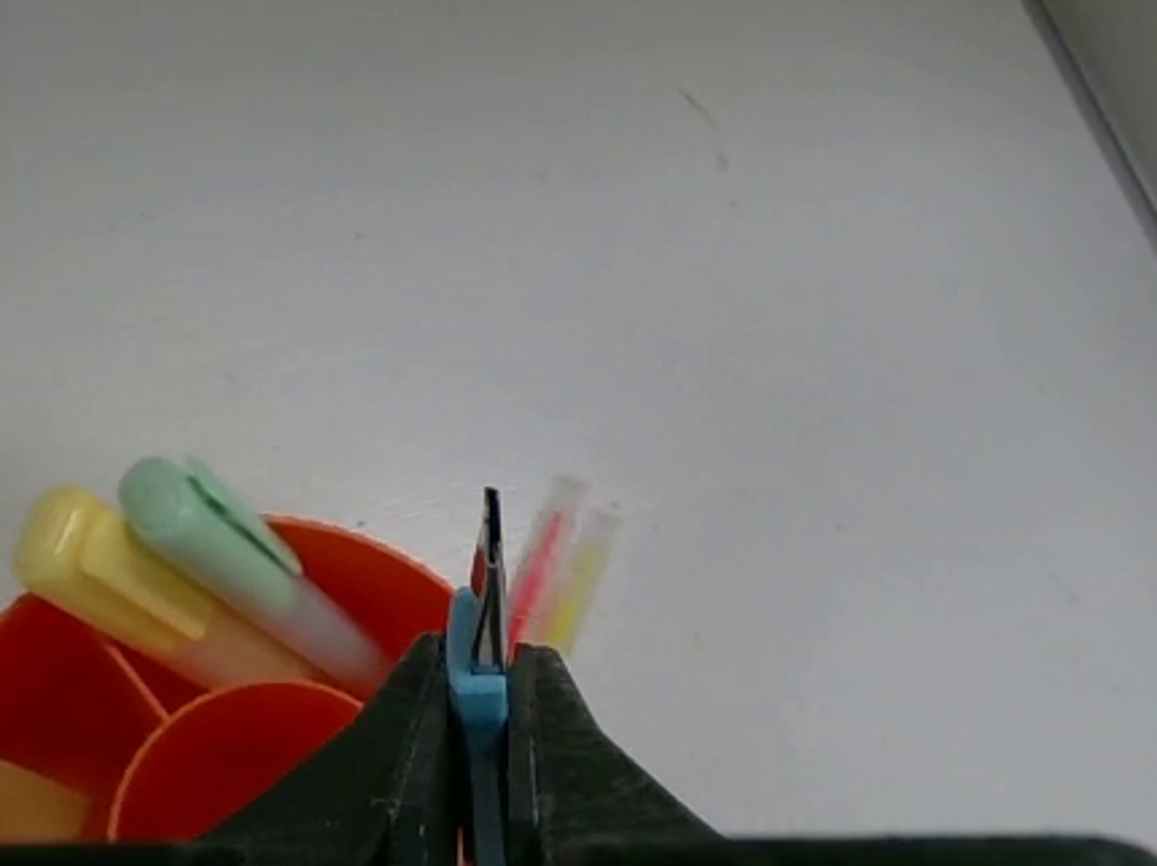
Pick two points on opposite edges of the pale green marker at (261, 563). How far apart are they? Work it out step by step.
Real span ≈ 1.8 cm
Endpoints: (226, 603), (282, 541)
Span in the image = sqrt((282 - 226)^2 + (603 - 541)^2) = 84 px
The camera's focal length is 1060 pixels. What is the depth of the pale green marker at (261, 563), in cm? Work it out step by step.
Distance = focal length * real span / span in the image = 1060 * 1.8 / 84 = 22.7 cm
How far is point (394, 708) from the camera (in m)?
0.112
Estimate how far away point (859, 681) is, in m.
0.412
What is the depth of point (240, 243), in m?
0.375
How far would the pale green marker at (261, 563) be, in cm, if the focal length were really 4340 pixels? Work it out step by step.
Distance = focal length * real span / span in the image = 4340 * 1.8 / 84 = 93.0 cm
